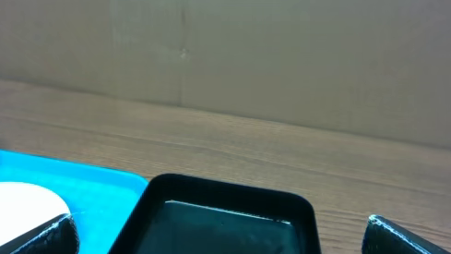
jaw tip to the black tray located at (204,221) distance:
26.9 cm
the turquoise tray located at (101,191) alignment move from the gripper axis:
left by 15.0 cm / down by 16.7 cm
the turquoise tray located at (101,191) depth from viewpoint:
38.0 cm
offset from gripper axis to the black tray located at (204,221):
left by 1.8 cm / down by 18.0 cm
